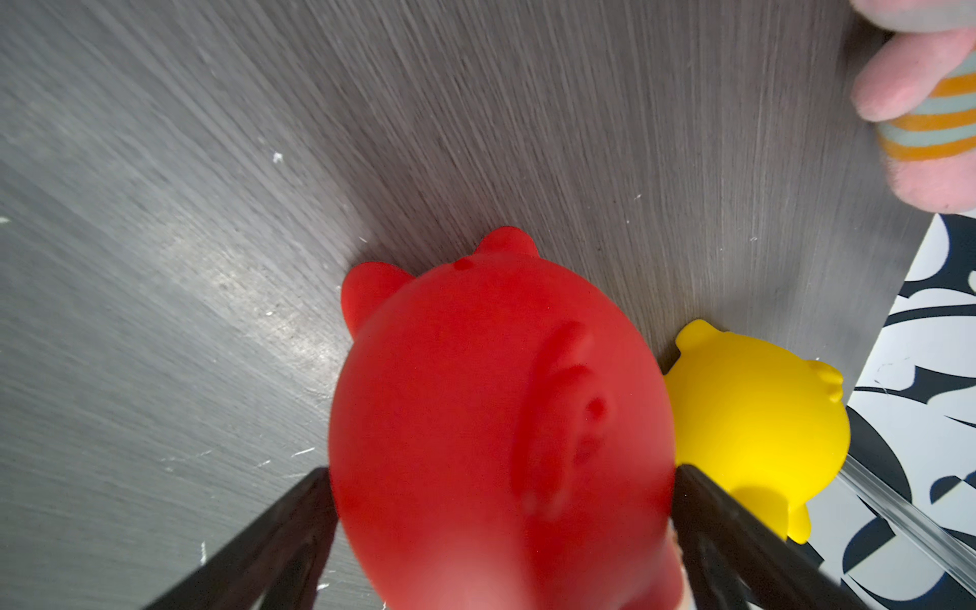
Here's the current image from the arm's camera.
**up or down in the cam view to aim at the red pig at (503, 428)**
up

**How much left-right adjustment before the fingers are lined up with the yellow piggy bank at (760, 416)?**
0.149 m right

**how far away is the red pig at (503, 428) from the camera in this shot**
about 0.071 m

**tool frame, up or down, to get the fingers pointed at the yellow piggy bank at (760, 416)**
down

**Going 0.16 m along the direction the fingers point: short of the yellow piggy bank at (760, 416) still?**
no

